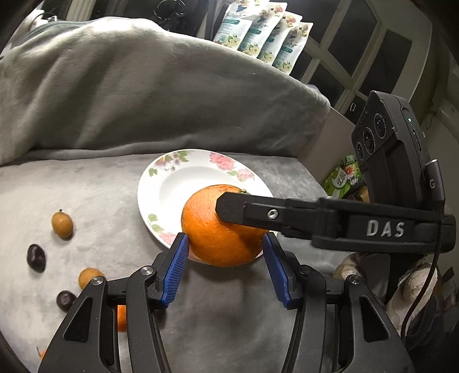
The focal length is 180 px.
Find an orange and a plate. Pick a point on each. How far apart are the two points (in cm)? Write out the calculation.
Orange: at (222, 244), depth ≈ 10.7 cm
Plate: at (175, 175), depth ≈ 23.3 cm
Offset across the image ≈ 8.5 cm
Depth offset = 23.3 − 10.7 = 12.6 cm
Distance = √(offset across the image² + depth offset²) = √(8.5² + 12.6²) = 15.2 cm
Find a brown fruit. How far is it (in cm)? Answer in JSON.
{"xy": [86, 273], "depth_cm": 10.5}
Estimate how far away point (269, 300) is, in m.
0.165
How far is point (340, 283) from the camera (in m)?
0.065
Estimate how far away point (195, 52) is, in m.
0.185
